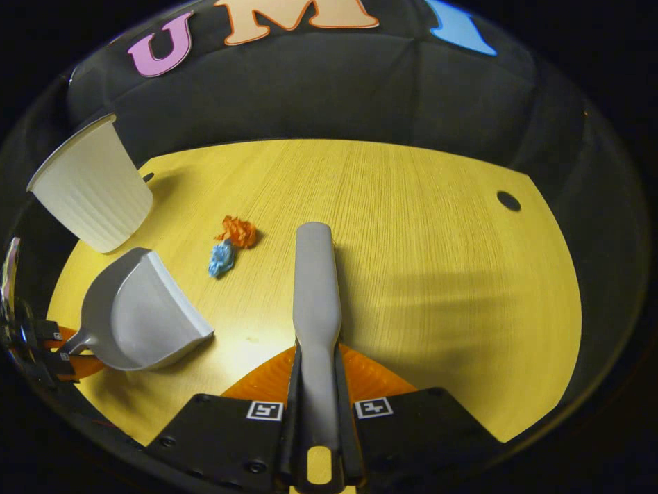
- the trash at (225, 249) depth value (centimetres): 26.5
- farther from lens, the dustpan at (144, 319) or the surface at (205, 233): surface at (205, 233)
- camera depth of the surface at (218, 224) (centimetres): 32.1
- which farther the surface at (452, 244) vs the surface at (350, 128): surface at (350, 128)
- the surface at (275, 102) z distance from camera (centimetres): 42.1
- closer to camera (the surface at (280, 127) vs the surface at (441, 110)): surface at (441, 110)
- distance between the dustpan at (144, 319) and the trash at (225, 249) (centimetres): 18.1
